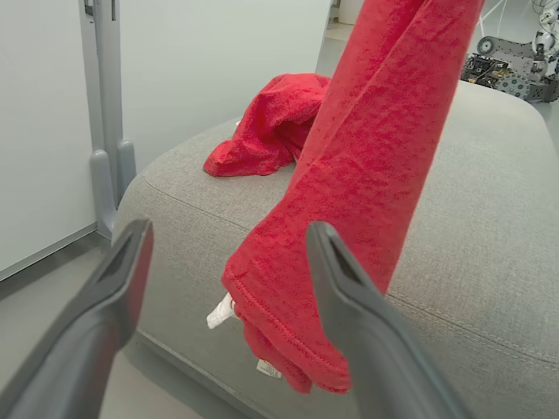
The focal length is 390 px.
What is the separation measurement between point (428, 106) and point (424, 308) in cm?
22.5

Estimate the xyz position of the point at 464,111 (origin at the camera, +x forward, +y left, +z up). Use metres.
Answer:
(0.810, -0.360, 0.194)

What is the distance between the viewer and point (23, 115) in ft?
1.769

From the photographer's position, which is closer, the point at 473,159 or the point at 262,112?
the point at 262,112

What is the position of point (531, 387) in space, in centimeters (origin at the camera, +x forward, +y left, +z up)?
(33.5, -20.3, -14.5)

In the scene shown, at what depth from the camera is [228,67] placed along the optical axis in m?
0.991

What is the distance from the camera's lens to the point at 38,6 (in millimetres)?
502

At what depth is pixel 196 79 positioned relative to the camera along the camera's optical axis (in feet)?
2.942

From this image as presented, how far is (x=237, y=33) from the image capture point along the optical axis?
3.172ft

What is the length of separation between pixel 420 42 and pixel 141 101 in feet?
2.274

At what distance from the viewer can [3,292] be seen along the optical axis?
648 mm

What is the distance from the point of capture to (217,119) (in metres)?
1.035

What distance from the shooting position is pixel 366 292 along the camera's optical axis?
0.273 feet

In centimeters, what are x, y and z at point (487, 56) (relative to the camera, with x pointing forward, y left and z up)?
(271.0, -135.9, 100.6)

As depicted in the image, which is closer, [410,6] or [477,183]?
[410,6]

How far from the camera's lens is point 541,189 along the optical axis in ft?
1.882

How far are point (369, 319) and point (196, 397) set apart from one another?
22.78 inches

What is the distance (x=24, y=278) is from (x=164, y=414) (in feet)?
1.326

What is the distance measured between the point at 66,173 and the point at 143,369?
0.373 m

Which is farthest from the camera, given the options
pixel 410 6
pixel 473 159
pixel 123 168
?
pixel 123 168

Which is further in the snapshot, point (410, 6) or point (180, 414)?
point (180, 414)

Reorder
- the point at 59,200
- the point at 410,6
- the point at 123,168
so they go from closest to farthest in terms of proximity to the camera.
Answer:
the point at 410,6 → the point at 59,200 → the point at 123,168

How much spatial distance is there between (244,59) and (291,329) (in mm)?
943
